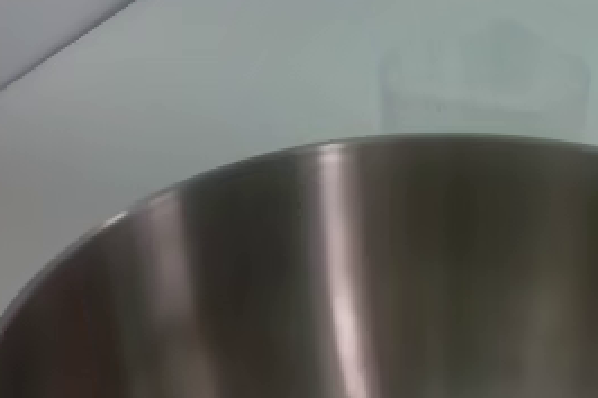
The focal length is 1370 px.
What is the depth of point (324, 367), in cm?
38.6
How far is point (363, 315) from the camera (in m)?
0.390
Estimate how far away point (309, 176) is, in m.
0.382
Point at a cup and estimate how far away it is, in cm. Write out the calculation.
Position in the image: (484, 82)
Edges: (378, 72), (589, 82)
Span in pixels = √((589 − 378)² + (82 − 72)²) = 211 px
True span ≈ 9.6 cm
Depth = focal length × true span / span in pixels = 1370 × 9.6 / 211 = 62.3 cm
